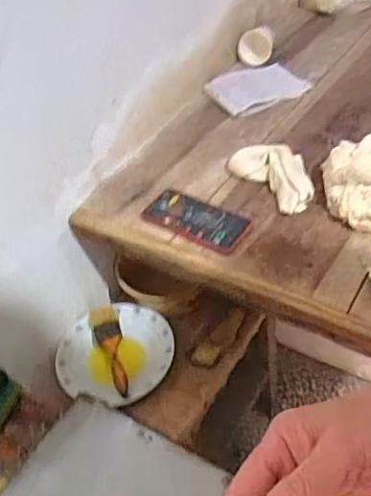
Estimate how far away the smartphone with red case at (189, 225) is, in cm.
84.6
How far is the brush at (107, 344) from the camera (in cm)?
95.5
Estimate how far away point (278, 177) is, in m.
0.869
